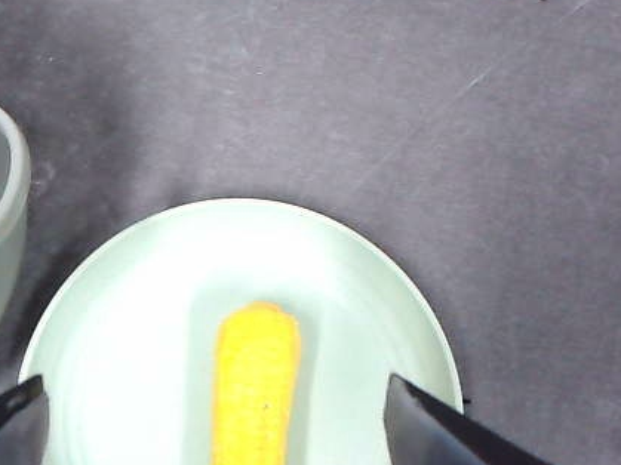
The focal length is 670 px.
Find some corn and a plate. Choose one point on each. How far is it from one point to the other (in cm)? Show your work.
Corn: at (251, 428), depth ≈ 28.2 cm
Plate: at (119, 385), depth ≈ 32.6 cm
Difference across the image ≈ 6.3 cm
Depth difference = 32.6 - 28.2 = 4.4 cm
Total distance = √(difference across the image² + depth difference²) = √(6.3² + 4.4²) = 7.7 cm
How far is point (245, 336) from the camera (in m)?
0.30
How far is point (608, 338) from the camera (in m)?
0.33
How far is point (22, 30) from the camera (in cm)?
40.9
